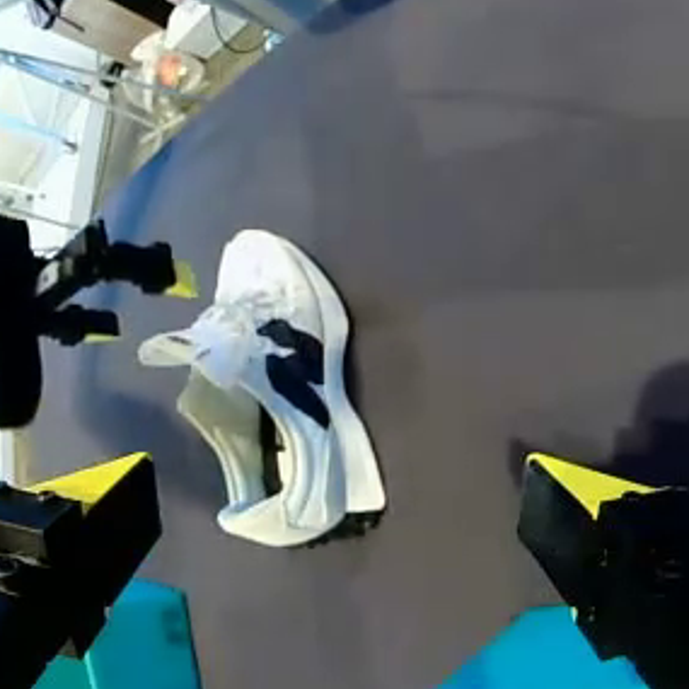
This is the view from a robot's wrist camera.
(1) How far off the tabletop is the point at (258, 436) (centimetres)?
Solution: 5.6 centimeters
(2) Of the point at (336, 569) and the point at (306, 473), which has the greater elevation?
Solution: the point at (306, 473)
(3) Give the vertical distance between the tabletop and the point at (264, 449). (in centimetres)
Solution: 5.1 centimeters
